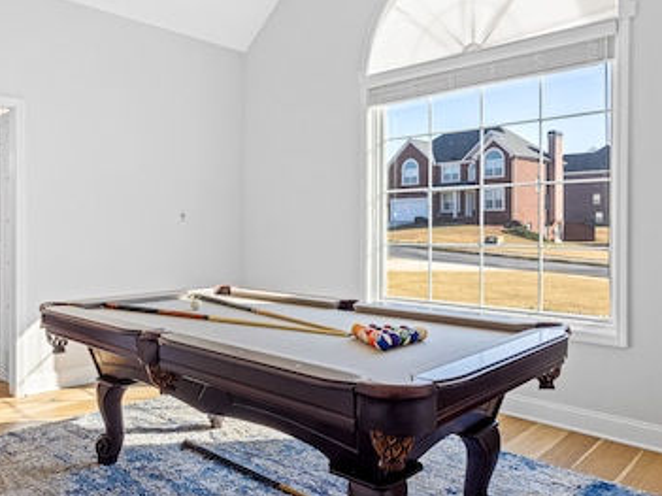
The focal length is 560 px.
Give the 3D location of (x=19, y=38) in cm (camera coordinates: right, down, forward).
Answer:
(-224, -151, 393)

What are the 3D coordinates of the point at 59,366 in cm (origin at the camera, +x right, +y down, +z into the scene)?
(-208, 90, 423)

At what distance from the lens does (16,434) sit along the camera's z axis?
319 centimetres

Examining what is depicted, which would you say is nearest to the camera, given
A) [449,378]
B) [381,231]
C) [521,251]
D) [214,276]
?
[449,378]

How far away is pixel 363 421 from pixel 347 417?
2.2 inches

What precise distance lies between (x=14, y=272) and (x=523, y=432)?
3.60 m

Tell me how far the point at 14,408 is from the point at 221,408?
2.47m

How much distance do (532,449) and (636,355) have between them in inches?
30.5

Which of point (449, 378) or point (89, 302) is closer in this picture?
point (449, 378)

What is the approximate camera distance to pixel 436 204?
4157 mm

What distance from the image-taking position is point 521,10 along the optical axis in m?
3.56

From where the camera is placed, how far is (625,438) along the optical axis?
10.5 ft

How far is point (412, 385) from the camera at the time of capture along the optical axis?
140 cm

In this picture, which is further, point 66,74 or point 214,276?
point 214,276

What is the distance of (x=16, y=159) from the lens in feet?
13.0

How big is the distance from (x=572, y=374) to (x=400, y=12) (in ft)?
9.14

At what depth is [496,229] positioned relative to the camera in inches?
153

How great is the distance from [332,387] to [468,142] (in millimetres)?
3057

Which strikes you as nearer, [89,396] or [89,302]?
[89,302]

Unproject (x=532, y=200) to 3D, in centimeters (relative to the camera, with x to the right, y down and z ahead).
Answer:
(135, -32, 381)

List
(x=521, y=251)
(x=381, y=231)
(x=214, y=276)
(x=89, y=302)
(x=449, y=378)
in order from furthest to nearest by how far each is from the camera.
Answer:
(x=214, y=276) → (x=381, y=231) → (x=521, y=251) → (x=89, y=302) → (x=449, y=378)

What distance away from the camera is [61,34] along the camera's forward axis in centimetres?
413

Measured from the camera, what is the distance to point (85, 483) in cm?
257
